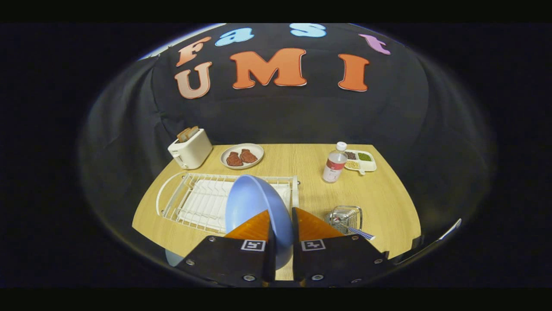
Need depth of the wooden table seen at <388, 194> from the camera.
Somewhere near 40.5 cm.
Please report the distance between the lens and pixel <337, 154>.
39.1 cm or so.
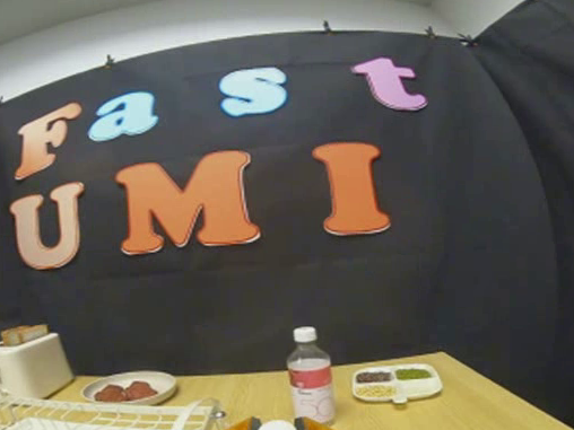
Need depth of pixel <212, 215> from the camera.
Somewhere near 81.9 cm.
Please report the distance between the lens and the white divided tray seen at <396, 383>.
56.3 cm or so.
